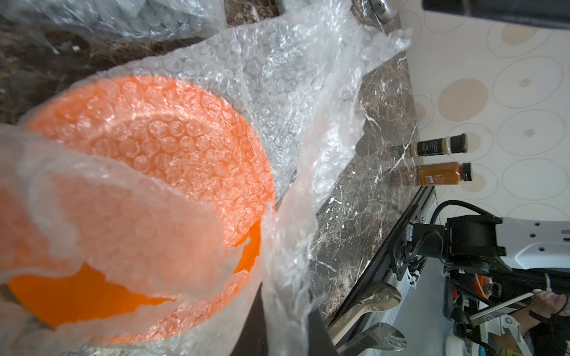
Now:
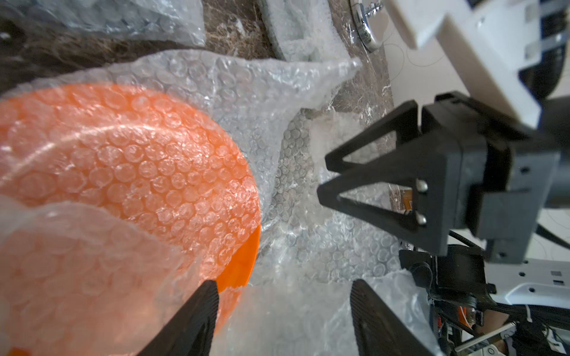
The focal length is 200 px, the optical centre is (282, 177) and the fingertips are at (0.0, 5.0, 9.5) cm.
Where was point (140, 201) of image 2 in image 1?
[180, 170]
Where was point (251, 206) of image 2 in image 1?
[269, 186]
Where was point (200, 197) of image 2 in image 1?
[228, 173]
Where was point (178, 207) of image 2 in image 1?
[208, 180]
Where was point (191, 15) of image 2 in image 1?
[215, 11]
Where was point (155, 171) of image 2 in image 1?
[192, 146]
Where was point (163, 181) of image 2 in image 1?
[199, 155]
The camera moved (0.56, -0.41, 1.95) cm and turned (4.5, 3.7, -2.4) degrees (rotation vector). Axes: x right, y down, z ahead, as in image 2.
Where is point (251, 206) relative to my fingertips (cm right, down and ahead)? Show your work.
Same point in image 1: (269, 186)
Lens distortion: small, but non-square pixels can throw off triangulation
Depth by eye ~ 16.1 cm
Right of the camera ~ -2.5 cm
Down from the camera ~ 2.1 cm
From the fingertips = (right, down, depth) - fingertips = (-2.5, 2.1, 16.1) - (0.0, 5.0, 9.5) = (-2.5, -2.9, 6.6) cm
Between the fingers? no
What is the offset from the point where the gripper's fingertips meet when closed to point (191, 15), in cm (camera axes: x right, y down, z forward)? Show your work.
Same point in image 1: (215, 11)
Lens distortion: small
Corrected for the turn = (215, 11) rotated by (-4.5, -3.7, 2.4) degrees = (211, 30)
Parallax in x = 211 - 191 = 20 px
Pixels from centre = 211 - 282 = -71 px
Depth = (focal length * move right - pixels from centre * move ahead) / parallax = (200 * 0.56 - (-71) * 1.95) / 20 = (112 - (-138.45)) / 20 = 250.45 / 20 = 12.5 cm
Right of the camera ~ -5.7 cm
Down from the camera ~ -9.5 cm
From the fingertips = (right, down, depth) - fingertips = (-5.7, -9.5, 12.5) - (0.0, 5.0, 9.5) = (-5.7, -14.5, 3.0) cm
Between the fingers? no
